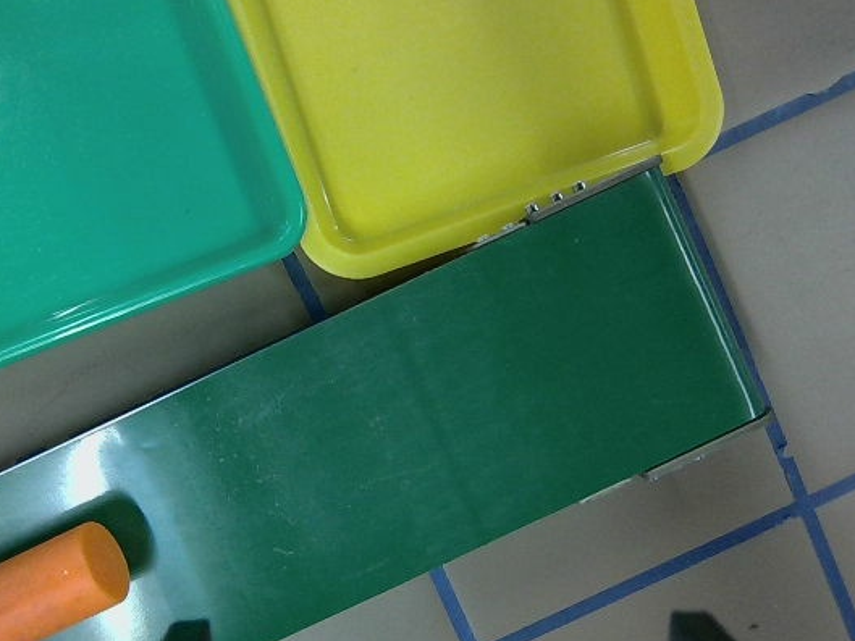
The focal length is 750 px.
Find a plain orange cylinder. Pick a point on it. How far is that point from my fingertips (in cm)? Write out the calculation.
Where the fingertips would meet: at (435, 632), depth ≈ 16.0 cm
Plain orange cylinder: at (73, 575), depth ≈ 37.4 cm
Ahead = object depth - fingertip depth = 37.4 - 16.0 = 21.4 cm
Right of the fingertips ≈ -16.4 cm
Down from the fingertips ≈ 4.9 cm
Distance = sqrt(ahead^2 + right^2 + down^2) = sqrt(21.4^2 + (-16.4)^2 + 4.9^2) = 27.4 cm
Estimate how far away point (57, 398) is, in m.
0.47
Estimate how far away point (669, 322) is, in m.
0.41
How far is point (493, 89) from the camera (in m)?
0.46
